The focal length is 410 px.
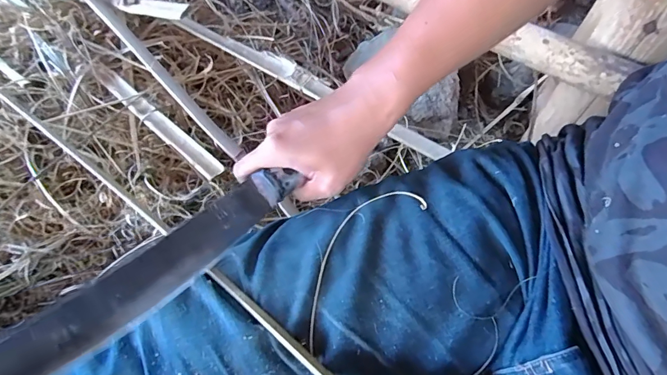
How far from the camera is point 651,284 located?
8.85 inches

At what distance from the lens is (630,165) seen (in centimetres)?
23.4

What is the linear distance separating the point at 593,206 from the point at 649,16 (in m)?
0.24

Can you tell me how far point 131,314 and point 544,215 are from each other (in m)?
0.30

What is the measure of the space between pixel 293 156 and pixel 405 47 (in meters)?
0.12

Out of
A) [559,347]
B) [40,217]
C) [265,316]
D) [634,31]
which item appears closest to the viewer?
[559,347]

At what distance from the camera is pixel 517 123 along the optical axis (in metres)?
0.66

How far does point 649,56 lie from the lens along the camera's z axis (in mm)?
401

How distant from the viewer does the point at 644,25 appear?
15.14 inches

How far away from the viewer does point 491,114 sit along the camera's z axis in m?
0.69

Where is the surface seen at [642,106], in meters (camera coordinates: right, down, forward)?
(0.199, -0.052, 0.266)

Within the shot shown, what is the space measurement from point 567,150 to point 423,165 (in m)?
0.27

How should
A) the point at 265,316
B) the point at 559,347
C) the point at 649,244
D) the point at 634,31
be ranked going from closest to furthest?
the point at 649,244 < the point at 559,347 < the point at 265,316 < the point at 634,31

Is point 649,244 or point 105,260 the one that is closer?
point 649,244

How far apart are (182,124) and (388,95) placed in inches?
13.35

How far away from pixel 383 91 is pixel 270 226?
5.81 inches

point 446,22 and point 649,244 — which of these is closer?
point 649,244

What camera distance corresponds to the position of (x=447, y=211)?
31.4cm

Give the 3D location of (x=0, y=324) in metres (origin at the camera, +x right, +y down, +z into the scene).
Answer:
(-0.391, 0.161, 0.483)

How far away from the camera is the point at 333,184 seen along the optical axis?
33.0 centimetres

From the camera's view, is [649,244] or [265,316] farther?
[265,316]

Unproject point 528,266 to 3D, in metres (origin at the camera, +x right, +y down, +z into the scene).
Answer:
(0.140, 0.057, 0.295)

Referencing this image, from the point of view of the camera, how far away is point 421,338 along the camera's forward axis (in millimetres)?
294
